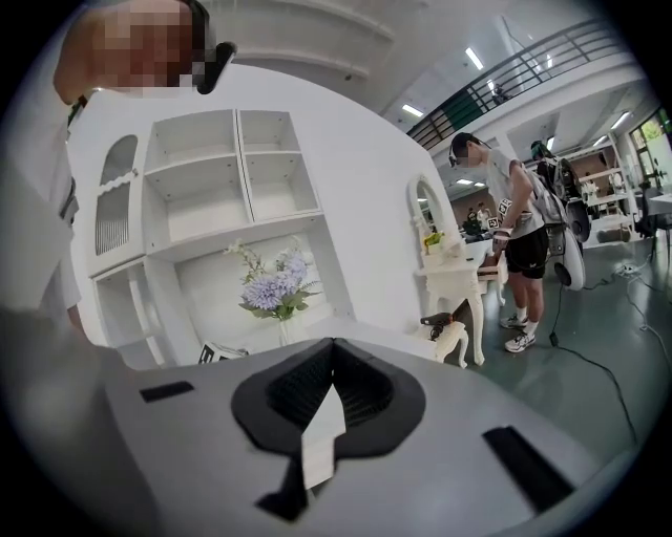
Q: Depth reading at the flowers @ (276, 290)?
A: The depth is 24.8 cm.
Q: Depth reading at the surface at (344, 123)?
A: The depth is 109.6 cm.
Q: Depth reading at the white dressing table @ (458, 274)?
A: The depth is 90.9 cm.
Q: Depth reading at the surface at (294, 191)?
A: The depth is 82.1 cm.
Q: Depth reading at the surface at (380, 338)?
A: The depth is 51.1 cm.
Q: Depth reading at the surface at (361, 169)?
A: The depth is 109.9 cm.
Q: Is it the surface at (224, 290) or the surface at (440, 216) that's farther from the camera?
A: The surface at (440, 216) is further.
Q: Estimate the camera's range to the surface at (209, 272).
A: It's 64.3 cm away.
